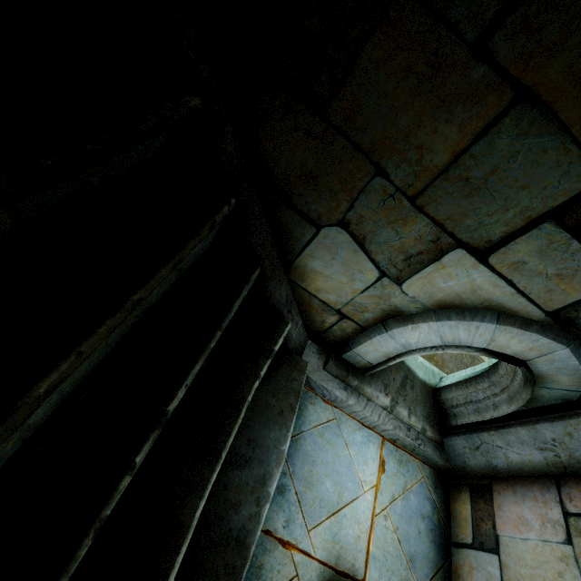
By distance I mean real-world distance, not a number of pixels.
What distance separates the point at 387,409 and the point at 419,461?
0.56 meters

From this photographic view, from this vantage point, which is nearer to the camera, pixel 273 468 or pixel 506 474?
pixel 273 468

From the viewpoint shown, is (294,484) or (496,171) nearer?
(496,171)

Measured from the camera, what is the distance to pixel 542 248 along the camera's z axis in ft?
4.23

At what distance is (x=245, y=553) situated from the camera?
1.33m

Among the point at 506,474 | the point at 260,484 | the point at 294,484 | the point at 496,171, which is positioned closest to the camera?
the point at 496,171

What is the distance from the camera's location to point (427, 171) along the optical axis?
1242 millimetres

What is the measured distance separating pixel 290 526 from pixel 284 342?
1058 millimetres

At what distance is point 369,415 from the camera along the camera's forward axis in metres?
2.18

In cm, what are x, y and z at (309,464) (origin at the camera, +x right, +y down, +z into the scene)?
(12, 116, 193)

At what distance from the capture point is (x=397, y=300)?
1.78 m

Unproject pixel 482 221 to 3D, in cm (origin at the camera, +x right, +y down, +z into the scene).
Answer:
(86, -31, 130)

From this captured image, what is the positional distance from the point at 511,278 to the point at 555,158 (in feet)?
1.87

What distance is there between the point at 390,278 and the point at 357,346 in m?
0.67

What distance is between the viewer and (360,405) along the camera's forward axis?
2184 millimetres

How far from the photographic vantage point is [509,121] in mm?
1042

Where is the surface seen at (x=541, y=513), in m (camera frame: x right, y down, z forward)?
(1.56, 1.38, 1.80)

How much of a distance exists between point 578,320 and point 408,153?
1.21 m

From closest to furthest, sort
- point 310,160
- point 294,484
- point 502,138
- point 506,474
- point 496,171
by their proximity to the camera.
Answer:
point 502,138
point 496,171
point 310,160
point 294,484
point 506,474

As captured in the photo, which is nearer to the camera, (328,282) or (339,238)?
(339,238)

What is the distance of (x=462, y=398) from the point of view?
232 centimetres

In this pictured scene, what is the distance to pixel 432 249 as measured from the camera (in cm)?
147

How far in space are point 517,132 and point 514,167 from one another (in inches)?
5.1
